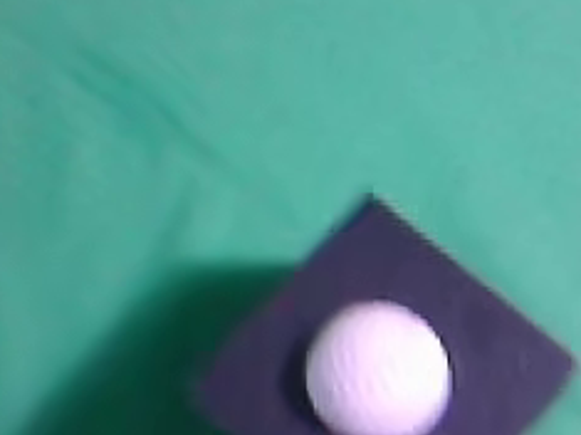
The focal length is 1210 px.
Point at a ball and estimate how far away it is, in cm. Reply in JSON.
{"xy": [374, 374], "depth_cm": 35.8}
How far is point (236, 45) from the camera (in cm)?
49.2
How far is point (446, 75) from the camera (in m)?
0.481
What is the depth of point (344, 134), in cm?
48.0
